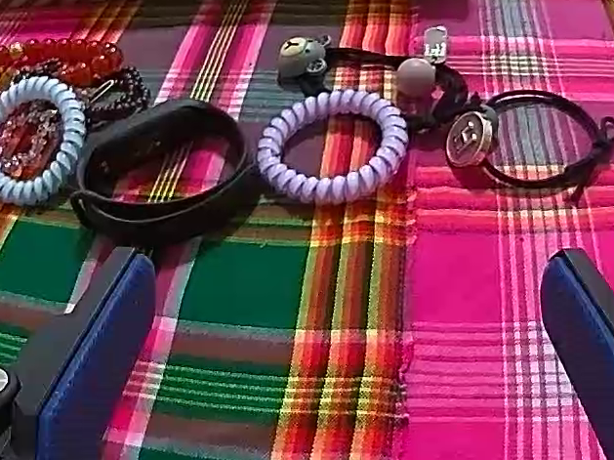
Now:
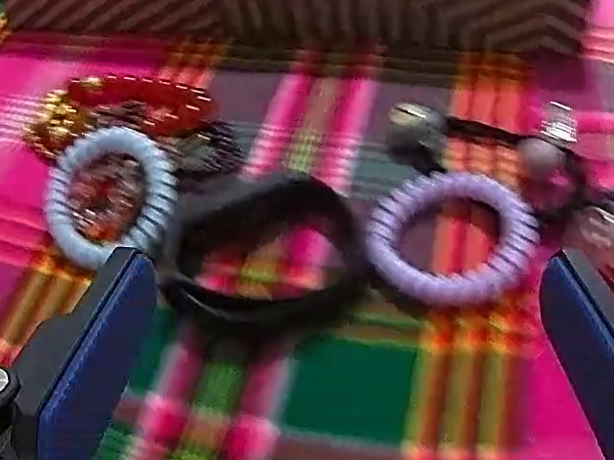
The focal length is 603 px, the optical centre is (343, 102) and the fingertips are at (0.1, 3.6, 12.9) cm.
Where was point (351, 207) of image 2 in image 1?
[243, 128]
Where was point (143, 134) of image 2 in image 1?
[59, 82]
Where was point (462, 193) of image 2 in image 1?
[345, 110]
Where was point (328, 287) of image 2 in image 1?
[220, 195]
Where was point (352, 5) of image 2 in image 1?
out of view
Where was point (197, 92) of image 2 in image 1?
[109, 46]
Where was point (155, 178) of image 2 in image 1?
[68, 116]
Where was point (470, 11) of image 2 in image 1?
out of view
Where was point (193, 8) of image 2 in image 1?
out of view
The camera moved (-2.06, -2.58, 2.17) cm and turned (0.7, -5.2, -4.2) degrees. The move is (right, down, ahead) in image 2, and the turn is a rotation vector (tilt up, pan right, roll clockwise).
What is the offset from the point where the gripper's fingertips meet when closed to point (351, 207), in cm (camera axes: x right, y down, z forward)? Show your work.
In image 1: (243, 128)
Lens distortion: small
Without the rotation = (243, 128) rotated by (-0.7, 5.2, 4.2) degrees = (297, 130)
Parallax in y = 130 - 207 = -77 px
Pixels from centre = 130 - 102 = 28 px
Depth = (focal length * move down - pixels from centre * move ahead) / parallax = (603 * (-2.58) - 28 * 2.17) / (-77) = (-1555.74 - 60.76) / (-77) = -1616.5 / (-77) = 21.0 cm
Right of the camera = (x - centre x) * depth / focal length = (351 - 343) * 21.0 / 603 = 0.3 cm
Down from the camera = (y - centre y) * depth / focal length = (207 - 102) * 21.0 / 603 = 3.7 cm
Offset = (right, down, depth) - fingertips = (0.3, 3.7, 21.0) - (0.1, 3.6, 12.9) = (0.2, 0.1, 8.1) cm
Between the fingers? no
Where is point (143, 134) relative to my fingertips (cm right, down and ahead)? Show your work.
In image 1: (59, 82)
Lens distortion: too large to triangulate
Estimated depth ≈ 23.5 cm
Right of the camera ≈ -8.1 cm
Down from the camera ≈ 1.3 cm
Offset = (right, down, depth) - fingertips = (-8.1, 1.3, 23.5) - (0.1, 3.6, 12.9) = (-8.2, -2.3, 10.6) cm
Between the fingers? no
